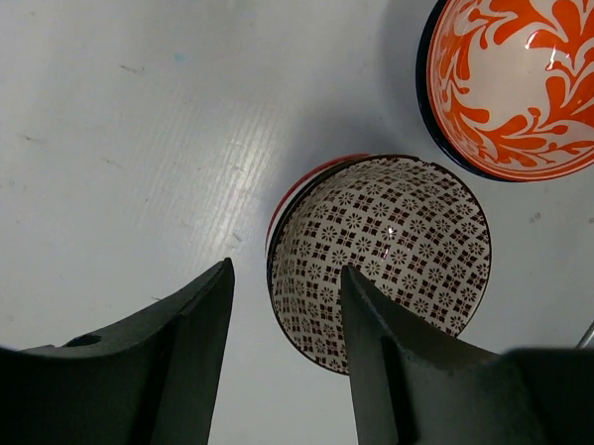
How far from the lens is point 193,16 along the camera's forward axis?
0.823 ft

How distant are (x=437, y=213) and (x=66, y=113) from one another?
0.252 metres

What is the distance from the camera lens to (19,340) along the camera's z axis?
30.9cm

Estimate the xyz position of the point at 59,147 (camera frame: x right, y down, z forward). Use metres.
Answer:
(-0.167, -0.053, 0.273)

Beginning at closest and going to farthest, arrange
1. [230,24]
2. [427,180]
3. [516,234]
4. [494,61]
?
1. [427,180]
2. [494,61]
3. [230,24]
4. [516,234]

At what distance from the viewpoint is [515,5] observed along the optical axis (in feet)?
0.690

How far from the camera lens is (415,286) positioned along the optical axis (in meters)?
0.236

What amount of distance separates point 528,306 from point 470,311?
0.117 m

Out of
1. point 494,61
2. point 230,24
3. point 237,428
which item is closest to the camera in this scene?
point 494,61

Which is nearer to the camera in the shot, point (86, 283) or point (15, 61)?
point (15, 61)

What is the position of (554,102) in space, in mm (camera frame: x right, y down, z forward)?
(152, -71, 225)

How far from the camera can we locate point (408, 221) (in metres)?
0.233

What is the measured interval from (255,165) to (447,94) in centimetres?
13.0

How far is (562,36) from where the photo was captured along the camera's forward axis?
214mm

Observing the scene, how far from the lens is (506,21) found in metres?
0.216

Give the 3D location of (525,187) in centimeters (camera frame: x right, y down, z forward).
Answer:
(16.0, -2.4, 26.8)

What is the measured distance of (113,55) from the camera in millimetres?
258

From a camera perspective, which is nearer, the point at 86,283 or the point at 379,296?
the point at 379,296

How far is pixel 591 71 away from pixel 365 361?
0.733 ft

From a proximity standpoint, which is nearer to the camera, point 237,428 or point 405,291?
point 405,291

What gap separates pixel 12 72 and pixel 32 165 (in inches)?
2.43

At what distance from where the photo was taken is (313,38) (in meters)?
0.251

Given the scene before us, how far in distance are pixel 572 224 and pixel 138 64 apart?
321 mm
